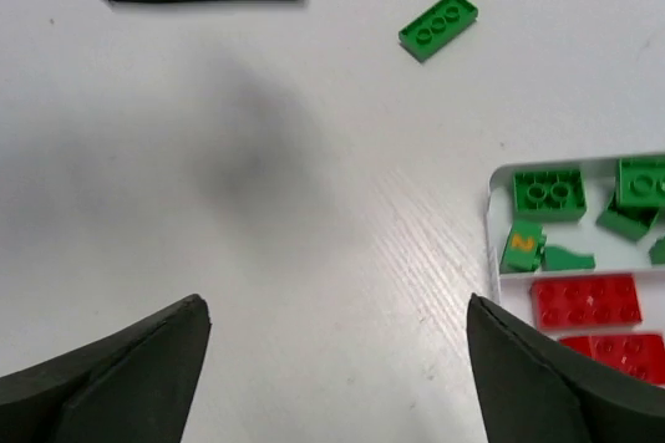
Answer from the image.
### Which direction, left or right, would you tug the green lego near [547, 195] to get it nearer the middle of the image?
left

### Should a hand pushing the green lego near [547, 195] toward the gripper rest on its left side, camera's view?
no

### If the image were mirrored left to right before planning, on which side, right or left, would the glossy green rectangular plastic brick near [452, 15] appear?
left

